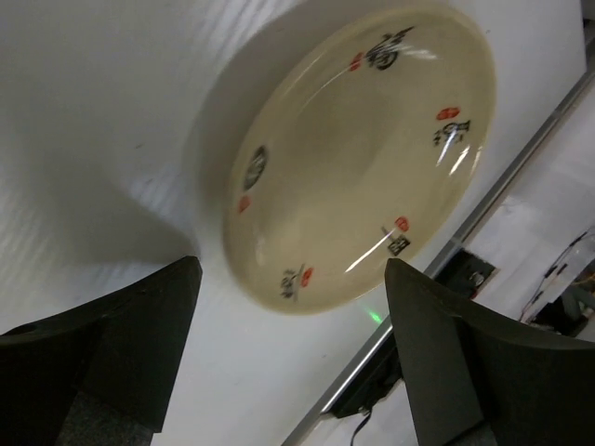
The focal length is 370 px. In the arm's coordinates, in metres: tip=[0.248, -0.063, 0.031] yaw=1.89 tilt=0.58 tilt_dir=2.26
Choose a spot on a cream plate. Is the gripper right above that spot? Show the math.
Cream plate: pixel (358, 157)
Where the gripper would land: (270, 240)
Offset right in the picture ≈ 0.050 m
Offset up in the picture ≈ 0.026 m
Picture right, in the arm's axes = (cos(yaw), sin(yaw)) = (cos(1.89), sin(1.89)) = (-0.314, 0.949)
Picture up, in the arm's axes = (-sin(yaw), cos(yaw)) = (-0.949, -0.314)
Move = offset right * picture right + offset up * picture up = 0.050 * (-0.314, 0.949) + 0.026 * (-0.949, -0.314) = (-0.040, 0.039) m
Target = tip + move = (0.248, -0.063) + (-0.040, 0.039) = (0.208, -0.024) m
Length of the move = sqrt((-0.040)^2 + 0.039^2) = 0.056 m
Lined up (within 0.02 m)? 0.056 >= 0.02, so no
